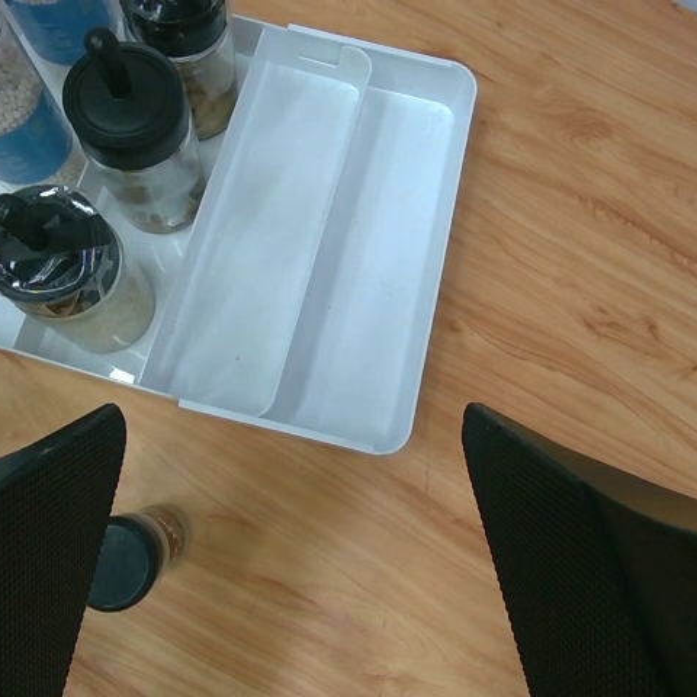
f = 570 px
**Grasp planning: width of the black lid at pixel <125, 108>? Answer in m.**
I'd estimate 0.065m.

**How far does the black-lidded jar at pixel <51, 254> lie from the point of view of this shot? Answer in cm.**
26.5cm or so.

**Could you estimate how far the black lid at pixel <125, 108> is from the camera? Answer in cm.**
28.3cm.

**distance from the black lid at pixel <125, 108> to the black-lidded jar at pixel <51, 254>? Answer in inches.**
Around 3.3in.

